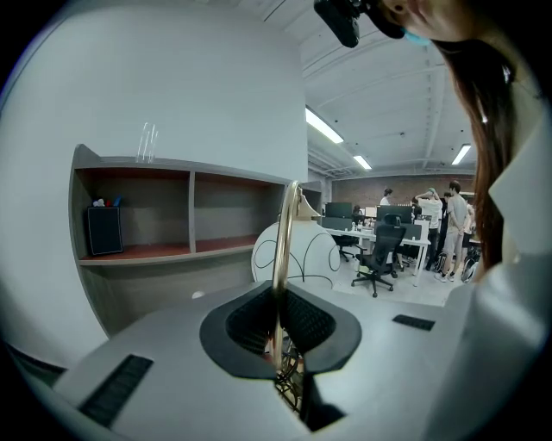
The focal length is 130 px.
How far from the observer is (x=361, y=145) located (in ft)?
7.785

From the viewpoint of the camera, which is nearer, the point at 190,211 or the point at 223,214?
the point at 190,211

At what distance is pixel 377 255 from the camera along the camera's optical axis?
1.290 metres

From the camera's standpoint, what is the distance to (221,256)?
434mm

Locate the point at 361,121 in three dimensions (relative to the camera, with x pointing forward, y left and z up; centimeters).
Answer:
(158.8, -142.8, 161.9)

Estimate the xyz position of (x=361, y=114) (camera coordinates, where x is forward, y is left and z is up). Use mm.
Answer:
(1425, -1321, 1603)

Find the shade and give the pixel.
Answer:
[297, 251]

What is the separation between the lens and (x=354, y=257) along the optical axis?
7.780 feet

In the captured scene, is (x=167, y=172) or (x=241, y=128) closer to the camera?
(x=167, y=172)

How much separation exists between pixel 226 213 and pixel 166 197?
0.197 metres

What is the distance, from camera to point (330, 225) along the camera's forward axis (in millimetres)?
2301

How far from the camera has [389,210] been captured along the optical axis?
4.987 feet

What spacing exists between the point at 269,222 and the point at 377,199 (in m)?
4.401

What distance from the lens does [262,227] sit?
1.734 ft

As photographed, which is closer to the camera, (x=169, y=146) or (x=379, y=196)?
(x=169, y=146)

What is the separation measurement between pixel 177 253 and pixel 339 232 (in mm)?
2307

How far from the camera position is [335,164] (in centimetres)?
334.6

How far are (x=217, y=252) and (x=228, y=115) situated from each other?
471 mm
